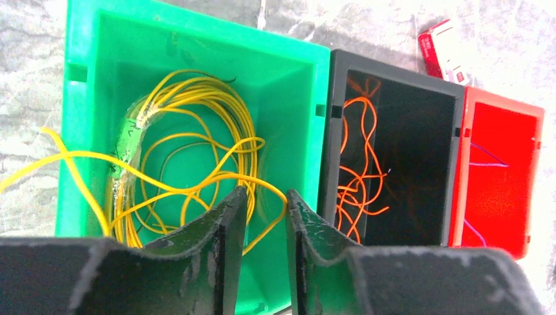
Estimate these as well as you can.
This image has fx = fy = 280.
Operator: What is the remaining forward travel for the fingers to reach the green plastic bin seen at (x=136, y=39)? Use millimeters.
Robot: 48 mm
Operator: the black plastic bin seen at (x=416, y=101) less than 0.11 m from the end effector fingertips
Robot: No
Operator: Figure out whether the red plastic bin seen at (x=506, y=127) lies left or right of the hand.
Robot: Right
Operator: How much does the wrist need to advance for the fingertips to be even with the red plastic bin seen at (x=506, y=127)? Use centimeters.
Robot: 11.6 cm
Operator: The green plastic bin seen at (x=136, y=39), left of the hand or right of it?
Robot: Left
